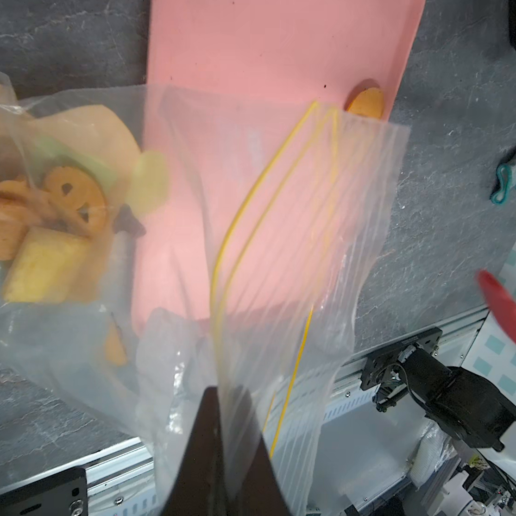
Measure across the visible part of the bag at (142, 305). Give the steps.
True span ≈ 27.4 cm
Endpoints: (128, 432), (167, 86)
Span in the image = sqrt((167 - 128)^2 + (432 - 86)^2) = 348 px
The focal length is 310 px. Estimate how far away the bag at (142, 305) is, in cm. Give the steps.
Distance from the camera = focal length * true span / span in the image = 310 * 27.4 / 348 = 24.4 cm
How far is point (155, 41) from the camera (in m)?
0.18
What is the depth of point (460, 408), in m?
0.43
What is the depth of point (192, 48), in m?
0.19
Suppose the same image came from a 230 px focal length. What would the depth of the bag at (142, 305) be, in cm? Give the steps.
Distance from the camera = focal length * true span / span in the image = 230 * 27.4 / 348 = 18.1 cm
